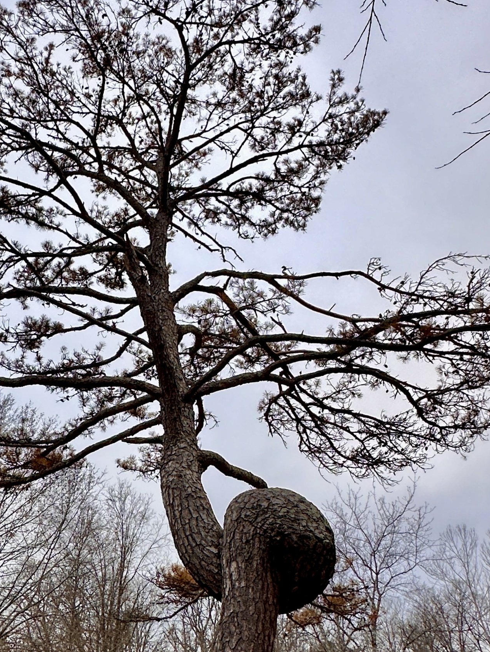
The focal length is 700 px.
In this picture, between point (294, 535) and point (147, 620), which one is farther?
point (147, 620)

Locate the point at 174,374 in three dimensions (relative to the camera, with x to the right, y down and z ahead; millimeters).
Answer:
(-602, 408, 5791)

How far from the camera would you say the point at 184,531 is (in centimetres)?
497

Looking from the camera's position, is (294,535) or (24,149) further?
(24,149)

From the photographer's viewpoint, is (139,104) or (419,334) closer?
(419,334)

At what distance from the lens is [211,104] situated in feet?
21.5

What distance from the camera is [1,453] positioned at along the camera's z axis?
636 centimetres

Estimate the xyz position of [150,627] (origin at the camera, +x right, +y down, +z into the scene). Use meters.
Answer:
(-4.18, 13.19, 29.80)

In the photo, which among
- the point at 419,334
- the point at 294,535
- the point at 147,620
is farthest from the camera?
the point at 147,620

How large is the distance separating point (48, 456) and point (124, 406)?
2.59 ft

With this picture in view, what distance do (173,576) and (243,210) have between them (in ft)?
14.9

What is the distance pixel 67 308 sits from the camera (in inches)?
243

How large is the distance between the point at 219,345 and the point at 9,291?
2.13 metres

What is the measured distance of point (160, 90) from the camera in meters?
6.34

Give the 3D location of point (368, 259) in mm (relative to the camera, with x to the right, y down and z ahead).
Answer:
(1006, -544, 5910)

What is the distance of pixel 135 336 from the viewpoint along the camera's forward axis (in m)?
6.35

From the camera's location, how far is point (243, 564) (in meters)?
4.53

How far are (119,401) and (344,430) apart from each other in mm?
2193

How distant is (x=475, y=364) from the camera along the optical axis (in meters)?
5.59

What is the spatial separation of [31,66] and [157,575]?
269 inches

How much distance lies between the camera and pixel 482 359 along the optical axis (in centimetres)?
551

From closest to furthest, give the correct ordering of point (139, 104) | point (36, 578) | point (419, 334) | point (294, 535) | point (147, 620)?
point (294, 535), point (419, 334), point (139, 104), point (147, 620), point (36, 578)

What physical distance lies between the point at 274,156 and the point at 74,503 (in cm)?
1927
